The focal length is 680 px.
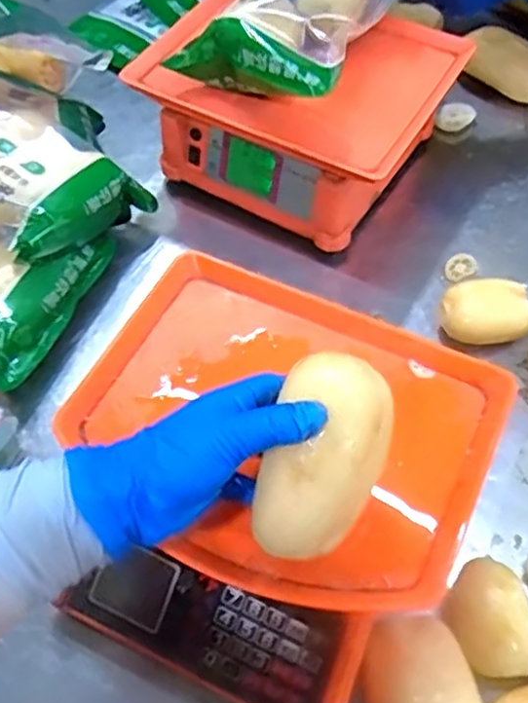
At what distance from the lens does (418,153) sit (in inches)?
32.88

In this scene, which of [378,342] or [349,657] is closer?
[349,657]

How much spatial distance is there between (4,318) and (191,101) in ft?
0.96

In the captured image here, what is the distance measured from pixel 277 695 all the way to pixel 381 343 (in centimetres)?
26.6

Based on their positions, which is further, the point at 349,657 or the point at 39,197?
the point at 39,197

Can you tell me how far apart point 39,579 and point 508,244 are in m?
0.59

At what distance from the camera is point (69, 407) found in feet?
1.61

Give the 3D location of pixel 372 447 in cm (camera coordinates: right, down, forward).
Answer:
(6.2, 5.5, 38.9)

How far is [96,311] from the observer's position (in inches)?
27.85

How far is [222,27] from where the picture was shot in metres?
0.66

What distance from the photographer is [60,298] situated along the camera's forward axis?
660mm

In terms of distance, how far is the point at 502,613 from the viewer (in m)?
0.47

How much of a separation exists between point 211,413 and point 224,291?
0.20 metres

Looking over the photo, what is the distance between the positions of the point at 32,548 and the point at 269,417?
5.31 inches

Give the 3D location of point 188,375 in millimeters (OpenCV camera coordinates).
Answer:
(-57, 18, 520)

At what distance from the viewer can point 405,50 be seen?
2.412 feet

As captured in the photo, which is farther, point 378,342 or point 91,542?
point 378,342

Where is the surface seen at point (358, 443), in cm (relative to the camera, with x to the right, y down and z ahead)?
(5.3, 5.2, 38.4)

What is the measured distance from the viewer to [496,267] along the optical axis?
28.61 inches

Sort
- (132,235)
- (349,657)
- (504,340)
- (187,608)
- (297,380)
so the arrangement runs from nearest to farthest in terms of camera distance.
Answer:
(297,380), (349,657), (187,608), (504,340), (132,235)

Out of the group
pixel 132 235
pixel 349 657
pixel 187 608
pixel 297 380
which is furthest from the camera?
pixel 132 235

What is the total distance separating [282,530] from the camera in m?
0.39

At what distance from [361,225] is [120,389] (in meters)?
0.38
